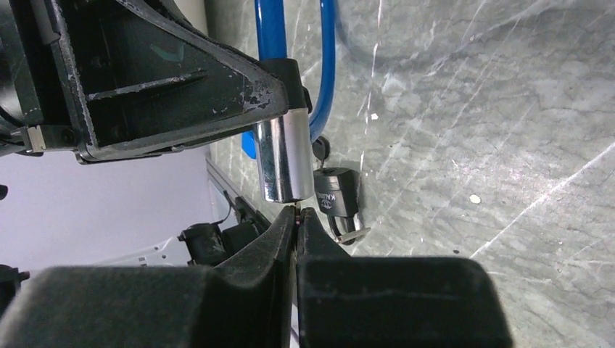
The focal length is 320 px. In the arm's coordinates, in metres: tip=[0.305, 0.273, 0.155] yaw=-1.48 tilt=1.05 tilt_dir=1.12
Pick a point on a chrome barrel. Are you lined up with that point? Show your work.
Chrome barrel: pixel (281, 155)
Where the gripper would land if lowered vertically: (473, 154)
Error right in the image ≈ 0.001 m
Error up in the image ≈ 0.030 m
Image right, in the arm's axes = (cos(yaw), sin(yaw)) = (cos(-1.48), sin(-1.48)) = (0.091, -0.996)
Image up, in the arm's axes = (-sin(yaw), cos(yaw)) = (0.996, 0.091)
Move = error right × image right + error up × image up = 0.001 × (0.091, -0.996) + 0.030 × (0.996, 0.091) = (0.030, 0.002) m
New position = tip + move = (0.305, 0.273) + (0.030, 0.002) = (0.335, 0.275) m
Distance to move = √(0.030² + 0.002²) = 0.030 m
Lined up (within 0.02 m)? 0.030 ≥ 0.02, so no
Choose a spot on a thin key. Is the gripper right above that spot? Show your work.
Thin key: pixel (296, 209)
Where the gripper would land if lowered vertically: (473, 154)
Error right in the image ≈ 0.009 m, ignoring height (the point only appears left of the landing spot because of the viewpoint)
Error up in the image ≈ 0.008 m, ignoring height (the point only appears below the landing spot because of the viewpoint)
Image right, in the arm's axes = (cos(yaw), sin(yaw)) = (cos(-1.48), sin(-1.48)) = (0.091, -0.996)
Image up, in the arm's axes = (-sin(yaw), cos(yaw)) = (0.996, 0.091)
Move = error right × image right + error up × image up = 0.009 × (0.091, -0.996) + 0.008 × (0.996, 0.091) = (0.009, -0.008) m
New position = tip + move = (0.305, 0.273) + (0.009, -0.008) = (0.314, 0.265) m
Distance to move = √(0.009² + (-0.008)²) = 0.012 m
Lined up (within 0.02 m)? 0.012 < 0.02, so yes
